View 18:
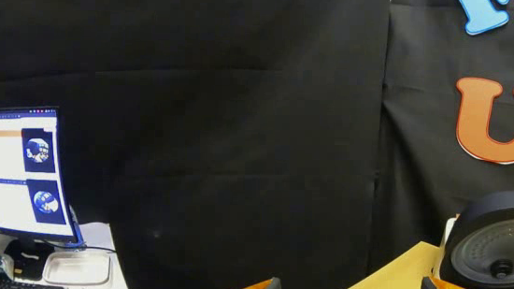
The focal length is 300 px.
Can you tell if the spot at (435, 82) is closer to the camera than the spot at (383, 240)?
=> yes
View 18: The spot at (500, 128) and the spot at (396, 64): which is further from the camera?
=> the spot at (396, 64)
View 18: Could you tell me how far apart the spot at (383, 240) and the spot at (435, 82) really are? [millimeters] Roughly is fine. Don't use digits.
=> six hundred ninety-nine millimetres
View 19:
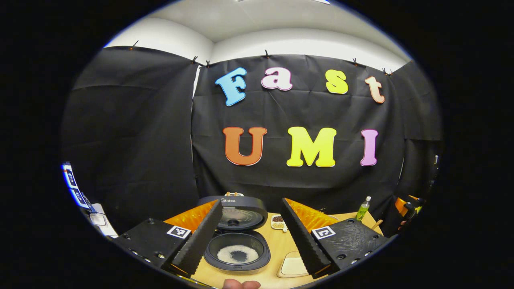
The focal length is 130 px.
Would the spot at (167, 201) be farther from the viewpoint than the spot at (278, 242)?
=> yes
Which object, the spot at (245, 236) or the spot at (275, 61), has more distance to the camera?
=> the spot at (275, 61)
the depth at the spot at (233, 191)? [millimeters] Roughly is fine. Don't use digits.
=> eight hundred seventy-five millimetres
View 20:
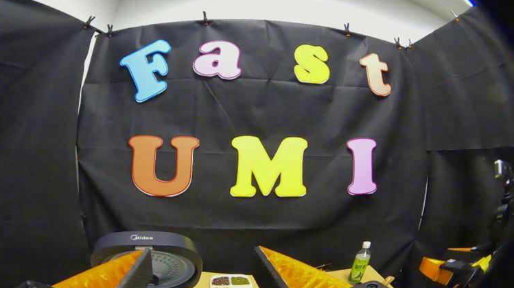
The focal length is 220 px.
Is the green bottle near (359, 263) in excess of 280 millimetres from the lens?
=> yes
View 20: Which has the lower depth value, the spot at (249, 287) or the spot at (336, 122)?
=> the spot at (249, 287)
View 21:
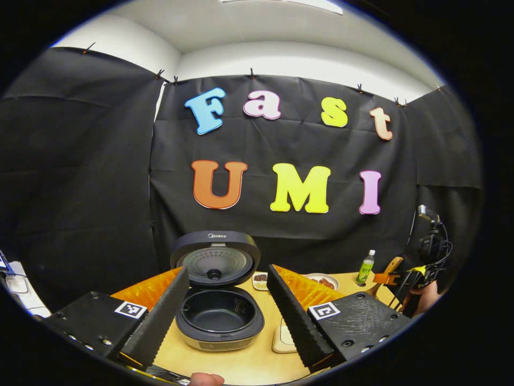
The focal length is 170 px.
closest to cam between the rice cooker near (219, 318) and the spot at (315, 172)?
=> the rice cooker near (219, 318)
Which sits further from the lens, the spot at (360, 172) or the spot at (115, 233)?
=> the spot at (360, 172)
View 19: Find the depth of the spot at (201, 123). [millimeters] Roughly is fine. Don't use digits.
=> nine hundred six millimetres
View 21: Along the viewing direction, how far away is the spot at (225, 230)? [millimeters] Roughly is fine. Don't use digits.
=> nine hundred five millimetres
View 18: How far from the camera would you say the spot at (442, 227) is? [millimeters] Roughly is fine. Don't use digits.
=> eight hundred twenty-four millimetres
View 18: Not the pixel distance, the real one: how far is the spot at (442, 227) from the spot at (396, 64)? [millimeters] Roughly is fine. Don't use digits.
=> six hundred seventy-nine millimetres
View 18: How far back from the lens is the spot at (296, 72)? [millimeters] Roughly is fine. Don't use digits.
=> eight hundred thirty-six millimetres
